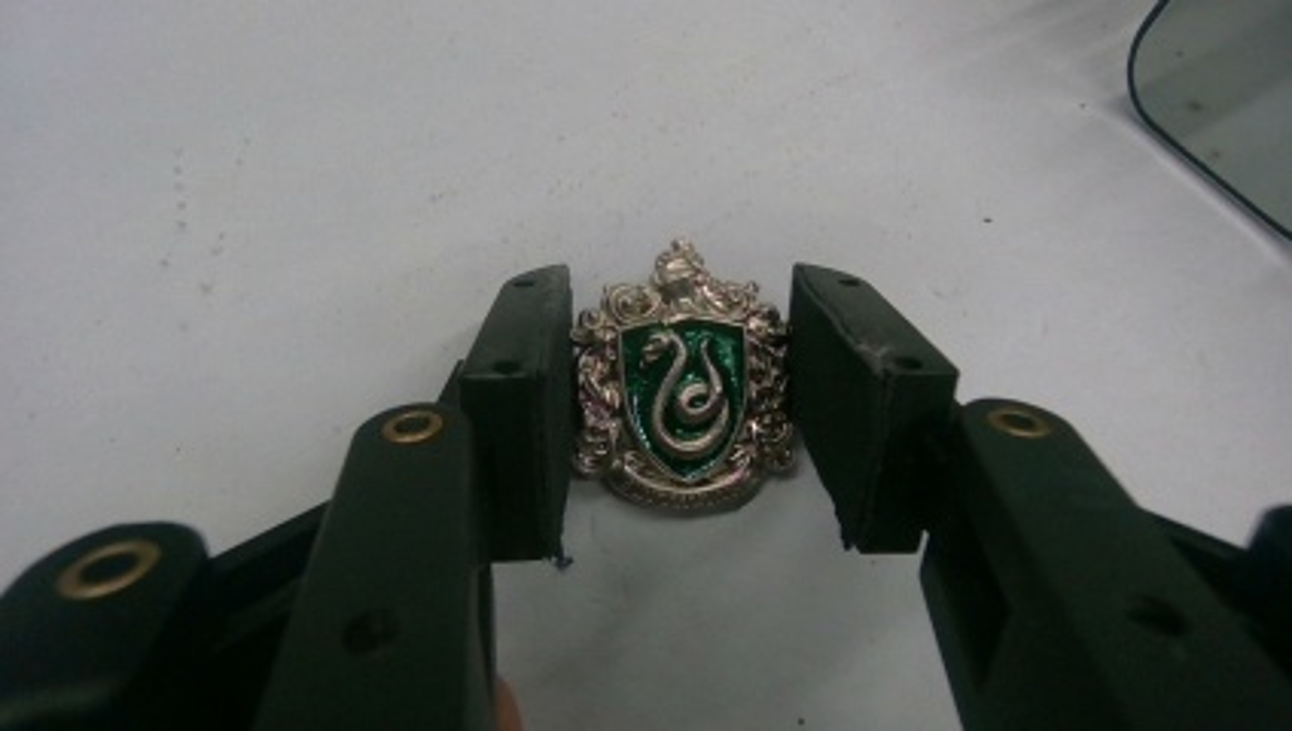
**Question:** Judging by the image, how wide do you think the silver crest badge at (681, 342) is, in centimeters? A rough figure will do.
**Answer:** 3 cm

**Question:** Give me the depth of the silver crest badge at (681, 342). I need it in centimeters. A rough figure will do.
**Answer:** 9 cm

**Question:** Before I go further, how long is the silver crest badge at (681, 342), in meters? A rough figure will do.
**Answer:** 0.04 m

